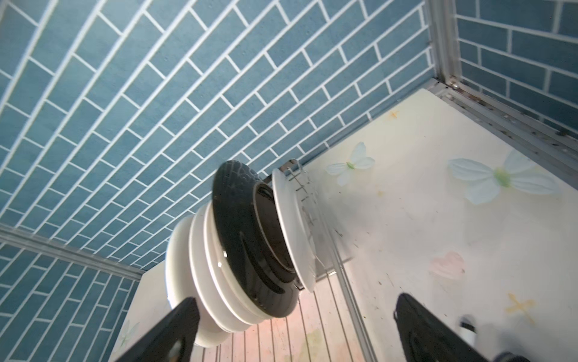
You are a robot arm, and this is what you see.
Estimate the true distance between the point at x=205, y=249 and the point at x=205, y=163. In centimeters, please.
36.0 centimeters
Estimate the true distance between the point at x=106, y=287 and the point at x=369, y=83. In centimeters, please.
109.0 centimeters
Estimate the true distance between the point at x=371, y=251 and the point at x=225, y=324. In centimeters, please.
23.6 centimeters
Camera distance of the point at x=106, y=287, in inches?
30.0 inches
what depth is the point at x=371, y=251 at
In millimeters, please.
334 millimeters
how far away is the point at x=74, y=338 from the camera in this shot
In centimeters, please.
63.9 centimeters
